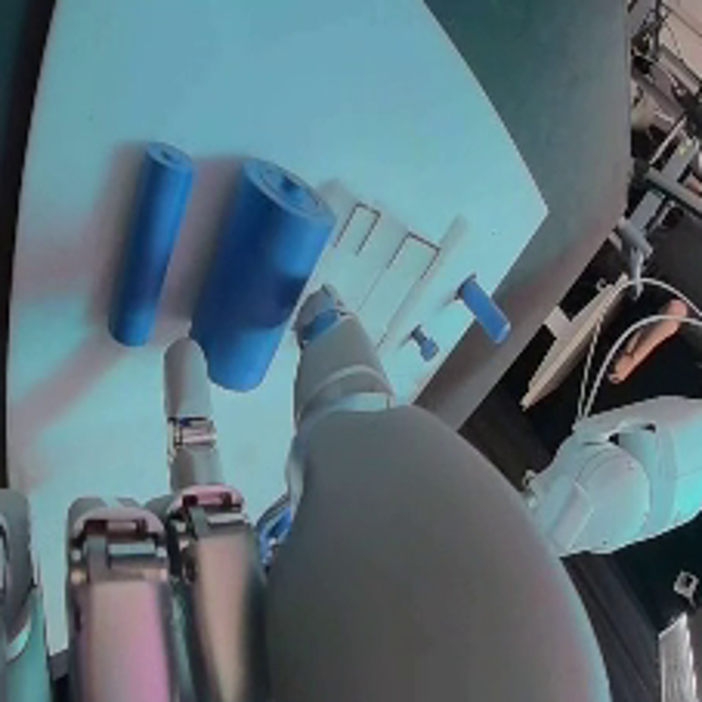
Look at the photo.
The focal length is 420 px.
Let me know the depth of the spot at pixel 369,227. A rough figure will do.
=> 18 cm
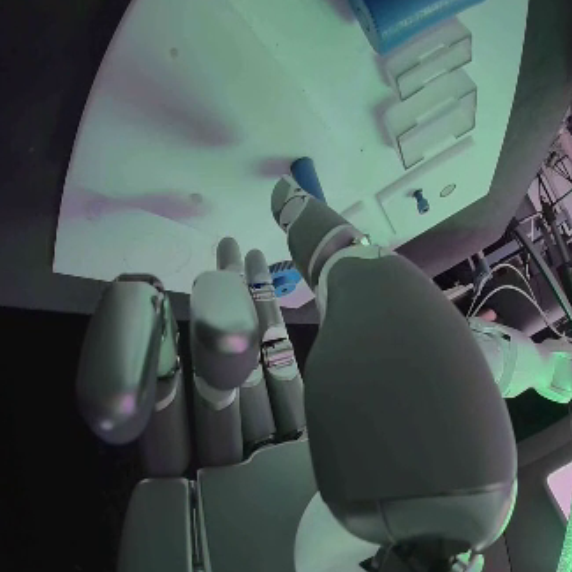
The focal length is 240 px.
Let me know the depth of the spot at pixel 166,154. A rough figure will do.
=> 13 cm
